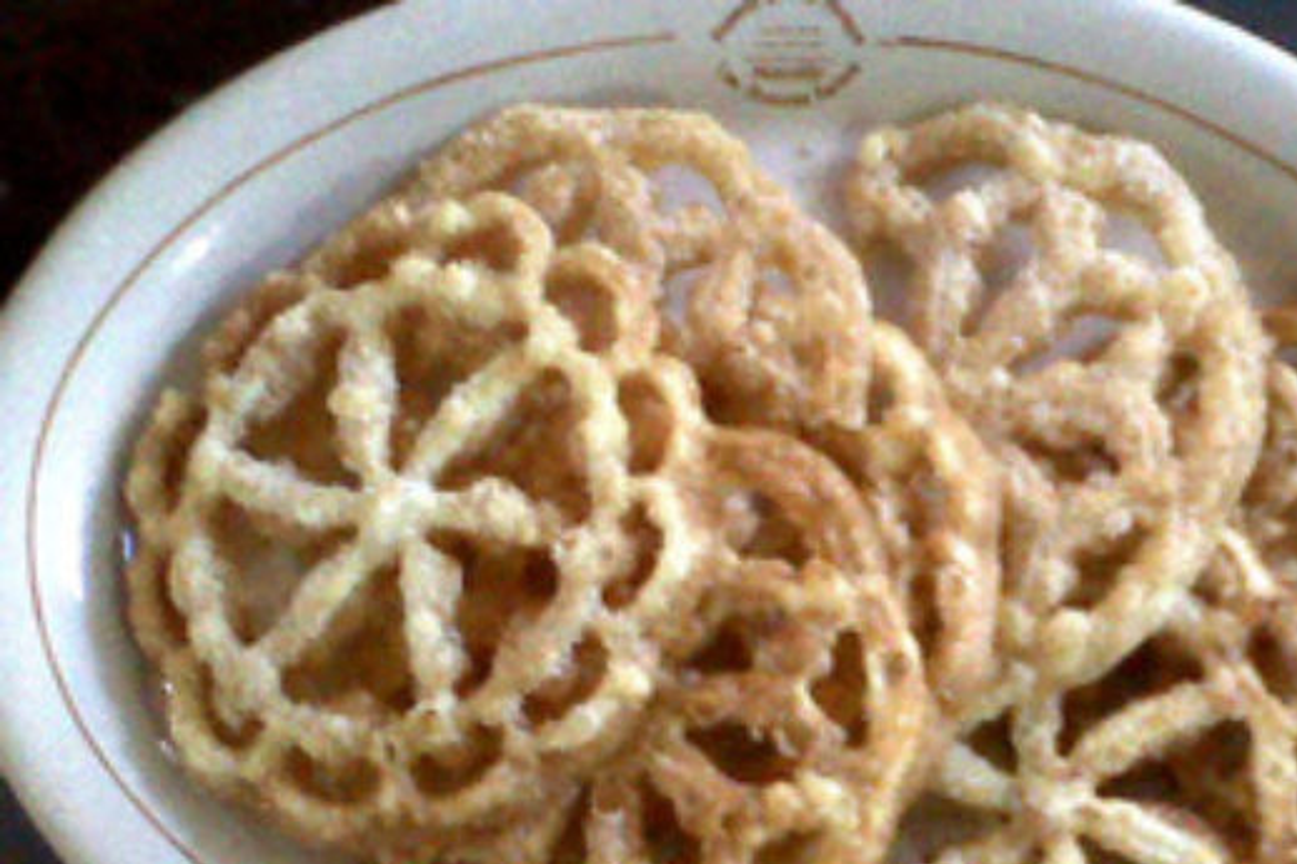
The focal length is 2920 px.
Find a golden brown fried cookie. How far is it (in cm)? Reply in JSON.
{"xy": [1072, 364], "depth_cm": 37.5}
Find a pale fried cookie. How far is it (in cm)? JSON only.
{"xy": [411, 527], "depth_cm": 36.8}
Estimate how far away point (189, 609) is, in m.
0.38
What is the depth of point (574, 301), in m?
0.38
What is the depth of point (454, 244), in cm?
38.1
